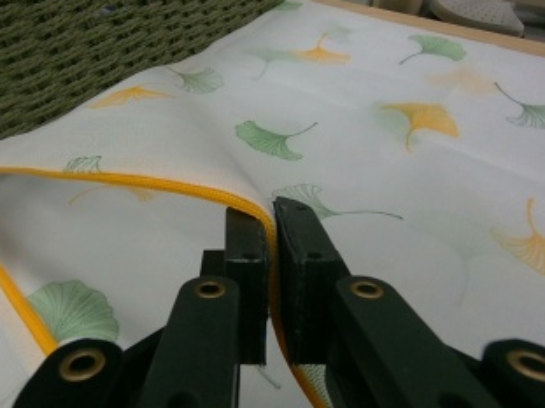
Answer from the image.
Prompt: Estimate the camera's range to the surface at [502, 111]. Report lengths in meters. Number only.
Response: 0.293

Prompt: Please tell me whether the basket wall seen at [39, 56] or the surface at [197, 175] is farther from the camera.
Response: basket wall seen at [39, 56]

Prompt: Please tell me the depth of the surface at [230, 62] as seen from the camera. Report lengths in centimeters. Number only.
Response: 33.8

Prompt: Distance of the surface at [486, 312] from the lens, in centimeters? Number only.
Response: 18.3

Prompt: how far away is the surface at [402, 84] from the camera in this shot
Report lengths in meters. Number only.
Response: 0.316

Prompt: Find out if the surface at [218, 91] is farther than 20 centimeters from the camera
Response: yes

